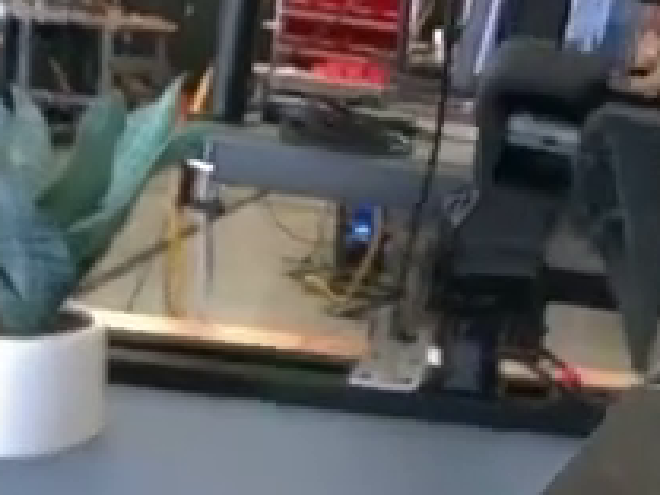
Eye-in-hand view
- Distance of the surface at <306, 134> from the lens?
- Roughly 123.7 centimetres.
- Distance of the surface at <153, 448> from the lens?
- Roughly 68.1 centimetres.
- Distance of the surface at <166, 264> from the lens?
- Roughly 147.3 centimetres.
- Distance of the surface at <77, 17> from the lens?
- Roughly 502.3 centimetres.
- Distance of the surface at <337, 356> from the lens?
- Roughly 84.4 centimetres.
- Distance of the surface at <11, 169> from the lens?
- Roughly 65.4 centimetres.
